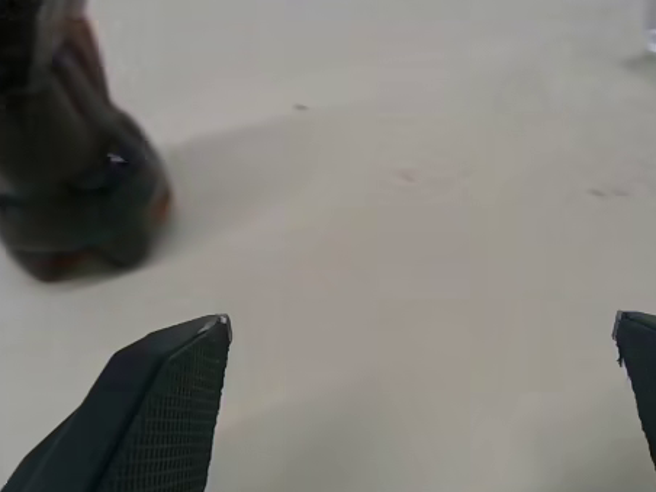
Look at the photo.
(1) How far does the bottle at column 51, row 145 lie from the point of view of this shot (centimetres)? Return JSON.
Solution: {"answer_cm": 14.7}
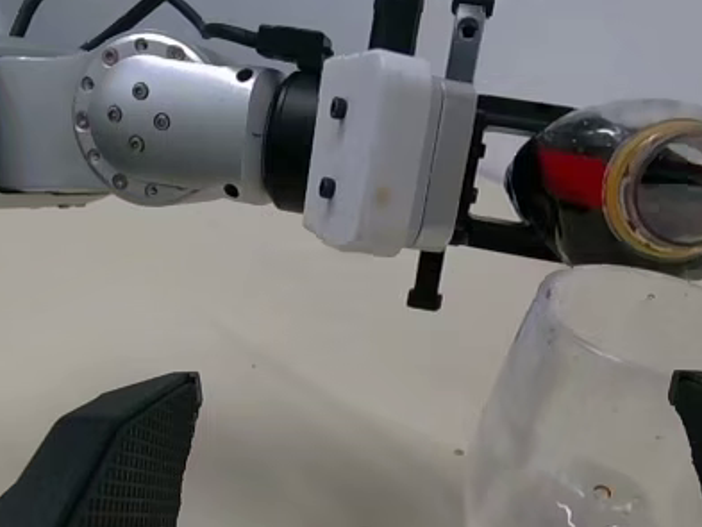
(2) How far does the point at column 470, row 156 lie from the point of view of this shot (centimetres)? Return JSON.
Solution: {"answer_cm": 20.9}
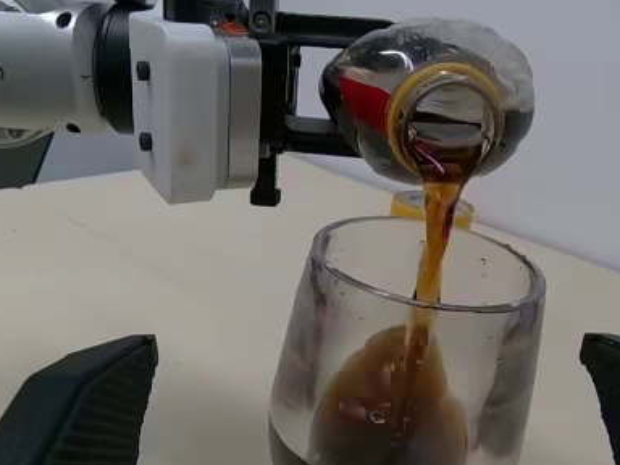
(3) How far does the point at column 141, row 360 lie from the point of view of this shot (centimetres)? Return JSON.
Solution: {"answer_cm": 9.1}
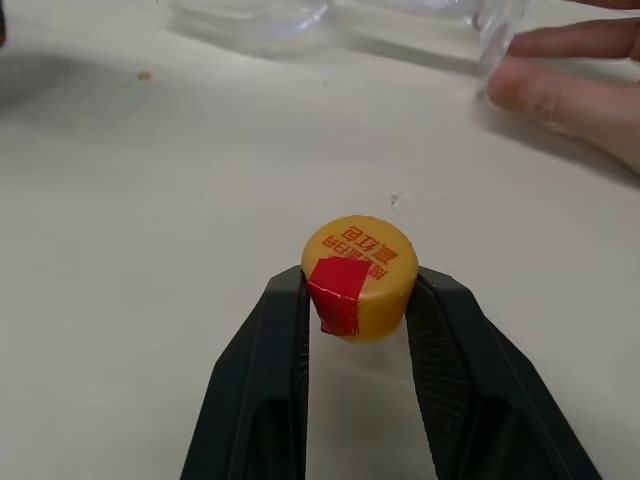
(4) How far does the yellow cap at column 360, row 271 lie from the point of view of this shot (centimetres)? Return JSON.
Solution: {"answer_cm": 8.5}
